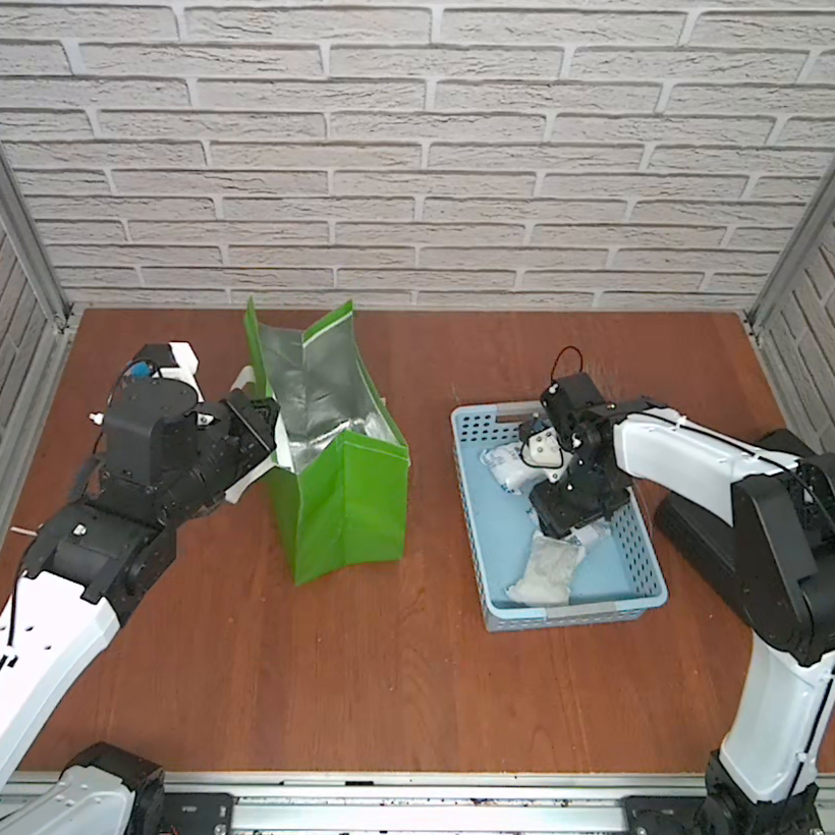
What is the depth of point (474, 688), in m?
0.86
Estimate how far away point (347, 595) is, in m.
0.93
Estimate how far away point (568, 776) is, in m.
0.81
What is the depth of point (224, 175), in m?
1.07
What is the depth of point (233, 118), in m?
1.00
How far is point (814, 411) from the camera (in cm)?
113.1
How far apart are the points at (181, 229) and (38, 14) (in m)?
0.35
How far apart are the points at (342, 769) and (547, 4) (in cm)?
91.0
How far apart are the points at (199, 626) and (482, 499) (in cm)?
39.6
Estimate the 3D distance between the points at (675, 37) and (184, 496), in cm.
81.0
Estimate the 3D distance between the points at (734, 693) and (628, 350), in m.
0.53
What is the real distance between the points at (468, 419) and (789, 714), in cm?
51.6
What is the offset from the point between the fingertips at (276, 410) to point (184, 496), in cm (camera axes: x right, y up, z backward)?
-5.3, -6.3, 15.6
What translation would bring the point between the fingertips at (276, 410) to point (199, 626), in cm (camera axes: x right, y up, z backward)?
-11.4, -26.9, -15.2
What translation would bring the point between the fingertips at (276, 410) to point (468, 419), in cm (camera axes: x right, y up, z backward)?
22.8, -2.1, -26.0
